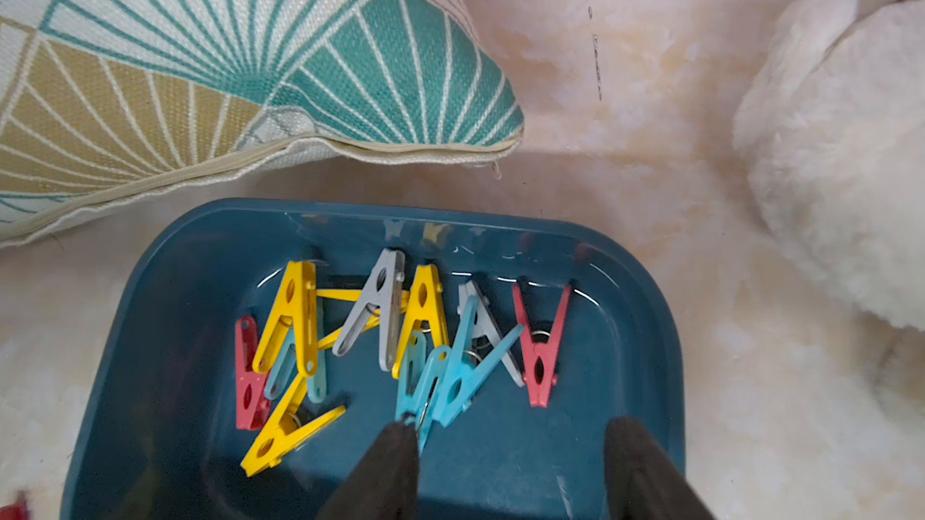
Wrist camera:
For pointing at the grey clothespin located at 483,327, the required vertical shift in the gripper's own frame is down.
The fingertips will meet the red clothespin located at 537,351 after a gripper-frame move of 15 millimeters right, 65 millimeters down and 99 millimeters forward.
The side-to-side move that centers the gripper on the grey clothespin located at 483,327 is 13 millimeters left.
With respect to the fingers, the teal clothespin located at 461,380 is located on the left.
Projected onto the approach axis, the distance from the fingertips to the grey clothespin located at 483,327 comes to 109 millimeters.
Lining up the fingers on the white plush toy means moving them 127 millimeters right and 52 millimeters up.
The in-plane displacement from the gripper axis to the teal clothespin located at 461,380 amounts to 23 millimeters left and 74 millimeters down.
